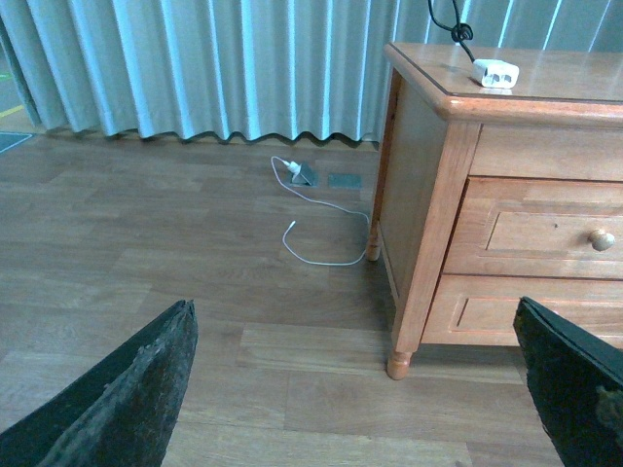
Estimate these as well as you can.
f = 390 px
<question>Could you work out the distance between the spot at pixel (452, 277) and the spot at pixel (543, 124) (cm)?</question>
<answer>My estimate is 23.0 cm.</answer>
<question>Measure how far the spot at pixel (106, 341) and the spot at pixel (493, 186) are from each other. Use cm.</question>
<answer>It's about 75.3 cm.</answer>
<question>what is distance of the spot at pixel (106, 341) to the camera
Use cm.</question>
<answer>Maybe 77.6 cm.</answer>
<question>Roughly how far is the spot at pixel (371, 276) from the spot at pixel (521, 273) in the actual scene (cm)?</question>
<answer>I'd say 44.4 cm.</answer>
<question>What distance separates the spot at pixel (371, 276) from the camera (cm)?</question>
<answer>Around 96.4 cm.</answer>
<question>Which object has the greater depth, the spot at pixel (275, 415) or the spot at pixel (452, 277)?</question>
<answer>The spot at pixel (275, 415) lies farther out.</answer>
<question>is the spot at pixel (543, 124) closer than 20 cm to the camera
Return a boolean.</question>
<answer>False</answer>
